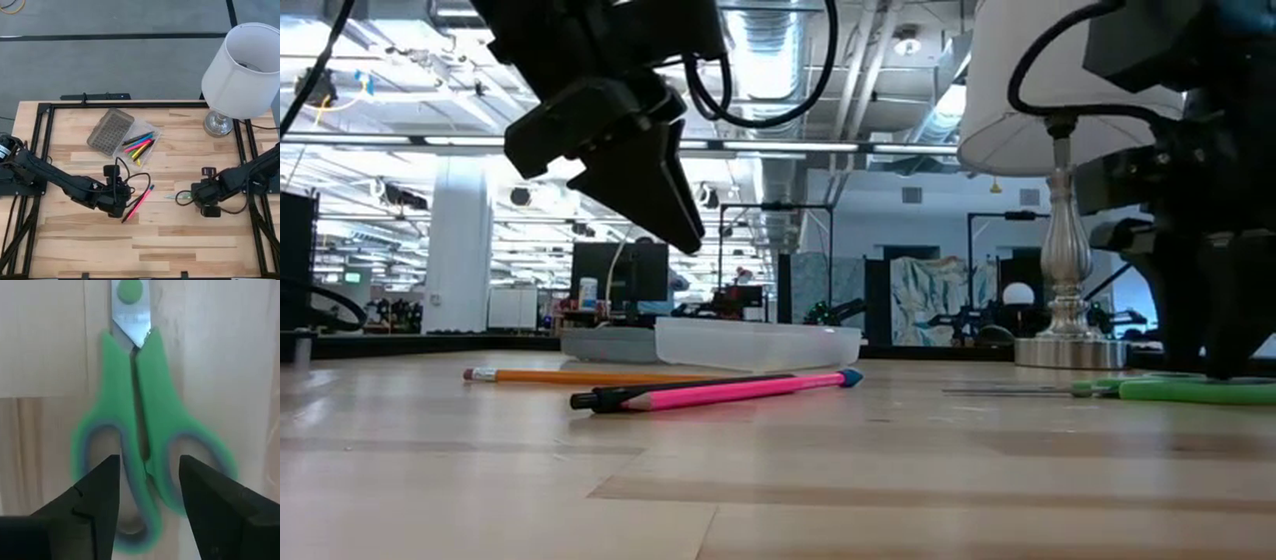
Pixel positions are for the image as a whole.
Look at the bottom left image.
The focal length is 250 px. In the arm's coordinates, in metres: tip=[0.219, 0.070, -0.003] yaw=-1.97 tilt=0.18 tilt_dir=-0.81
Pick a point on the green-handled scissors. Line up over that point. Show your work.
Green-handled scissors: at (162, 412)
Where the gripper would land: (147, 457)
Error right in the image ≈ 0.006 m
Error up in the image ≈ 0.021 m
Image right, in the arm's axes = (cos(yaw), sin(yaw)) = (cos(-1.97), sin(-1.97)) = (-0.389, -0.921)
Image up, in the arm's axes = (-sin(yaw), cos(yaw)) = (0.921, -0.389)
Move = error right × image right + error up × image up = 0.006 × (-0.389, -0.921) + 0.021 × (0.921, -0.389) = (0.017, -0.014) m
Target = tip + move = (0.219, 0.070) + (0.017, -0.014) = (0.236, 0.056) m
Length of the move = √(0.017² + (-0.014)²) = 0.022 m
Lined up before moving (within 0.02 m)? 0.022 ≥ 0.02, so no
